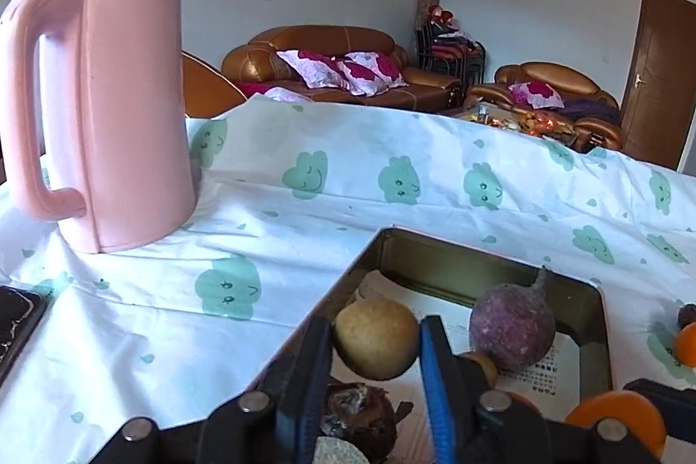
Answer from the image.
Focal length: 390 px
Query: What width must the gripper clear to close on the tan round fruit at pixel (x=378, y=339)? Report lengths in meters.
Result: Approximately 0.027 m
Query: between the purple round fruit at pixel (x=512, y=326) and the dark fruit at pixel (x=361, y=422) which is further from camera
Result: The purple round fruit
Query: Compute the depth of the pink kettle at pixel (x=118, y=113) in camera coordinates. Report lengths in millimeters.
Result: Approximately 230 mm
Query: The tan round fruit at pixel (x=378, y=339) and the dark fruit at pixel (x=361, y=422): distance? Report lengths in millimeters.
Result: Approximately 66 mm
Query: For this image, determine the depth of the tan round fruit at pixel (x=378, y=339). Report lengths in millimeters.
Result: Approximately 108 mm
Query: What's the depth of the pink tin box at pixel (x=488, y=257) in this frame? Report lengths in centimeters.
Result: Approximately 23.8 cm
